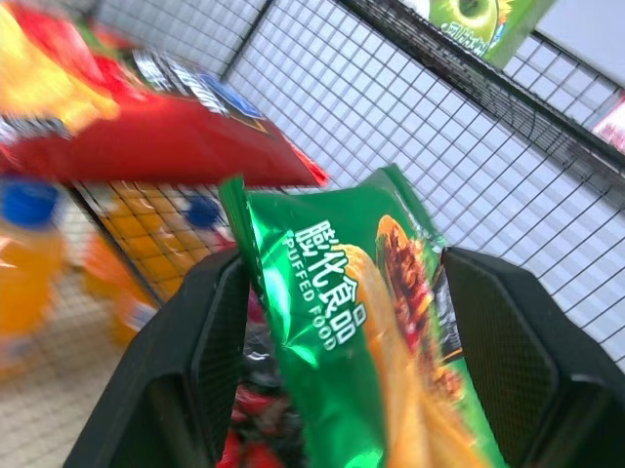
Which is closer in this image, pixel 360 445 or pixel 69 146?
pixel 360 445

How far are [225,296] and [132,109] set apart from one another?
0.12m

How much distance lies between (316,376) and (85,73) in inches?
6.18

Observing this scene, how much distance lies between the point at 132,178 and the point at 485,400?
13.7 cm

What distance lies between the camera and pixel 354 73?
33.94 inches

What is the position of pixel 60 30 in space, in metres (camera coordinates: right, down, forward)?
(-0.106, -0.085, 0.164)

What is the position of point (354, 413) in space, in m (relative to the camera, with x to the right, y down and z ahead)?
(0.011, 0.043, 0.090)

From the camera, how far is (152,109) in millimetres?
166

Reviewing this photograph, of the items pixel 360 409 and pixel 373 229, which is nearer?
pixel 360 409

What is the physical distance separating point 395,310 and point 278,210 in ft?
0.16

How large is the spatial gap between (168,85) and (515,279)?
0.18 metres

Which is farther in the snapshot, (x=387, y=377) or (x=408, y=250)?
(x=408, y=250)

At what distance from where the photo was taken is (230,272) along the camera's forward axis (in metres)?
0.08

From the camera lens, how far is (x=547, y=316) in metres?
0.07

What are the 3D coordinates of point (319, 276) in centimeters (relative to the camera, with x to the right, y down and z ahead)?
(0.3, 1.1, 9.4)

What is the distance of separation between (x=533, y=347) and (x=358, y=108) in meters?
0.86

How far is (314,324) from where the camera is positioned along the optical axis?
0.09 metres

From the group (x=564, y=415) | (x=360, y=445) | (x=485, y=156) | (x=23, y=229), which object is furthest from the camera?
(x=485, y=156)

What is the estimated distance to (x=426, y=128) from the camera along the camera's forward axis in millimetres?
820

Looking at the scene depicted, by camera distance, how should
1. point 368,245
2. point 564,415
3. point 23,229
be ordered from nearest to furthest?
point 564,415, point 368,245, point 23,229

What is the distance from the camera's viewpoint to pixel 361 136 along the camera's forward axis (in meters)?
0.87

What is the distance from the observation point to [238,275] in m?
0.08

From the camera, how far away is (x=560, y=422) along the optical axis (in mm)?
62
